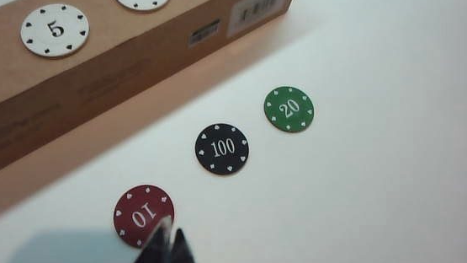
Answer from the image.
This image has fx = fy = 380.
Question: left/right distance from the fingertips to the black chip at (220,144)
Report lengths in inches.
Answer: Approximately 0.8 in to the right.

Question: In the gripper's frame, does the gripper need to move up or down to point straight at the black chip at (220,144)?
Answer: The gripper should go down.

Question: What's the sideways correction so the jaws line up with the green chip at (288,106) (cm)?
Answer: It comes to 7.2 cm to the right.

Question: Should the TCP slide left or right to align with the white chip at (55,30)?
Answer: Left.

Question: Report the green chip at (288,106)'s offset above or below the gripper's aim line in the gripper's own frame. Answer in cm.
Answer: Move 7.4 cm down.

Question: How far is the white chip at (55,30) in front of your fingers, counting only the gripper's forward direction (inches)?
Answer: Around 5.9 in to go.

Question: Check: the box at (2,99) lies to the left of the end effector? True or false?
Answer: true

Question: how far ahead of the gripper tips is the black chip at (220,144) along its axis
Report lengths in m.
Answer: 0.157 m ahead.

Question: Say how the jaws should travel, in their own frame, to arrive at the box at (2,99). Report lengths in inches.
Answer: Go 4.0 in to the left, 1.0 in down and 4.4 in forward.

